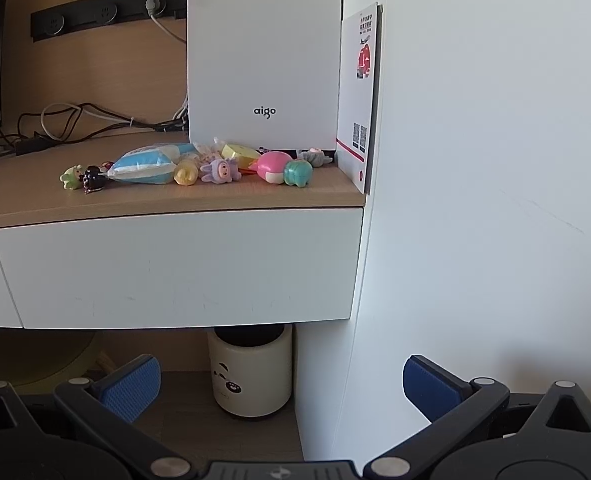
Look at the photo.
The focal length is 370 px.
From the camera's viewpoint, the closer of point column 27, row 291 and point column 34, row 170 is point column 27, row 291.
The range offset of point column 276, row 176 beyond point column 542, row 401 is 33.2 cm.
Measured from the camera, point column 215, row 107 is 44.0 cm away.
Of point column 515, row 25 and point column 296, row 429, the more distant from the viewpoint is point column 296, row 429.
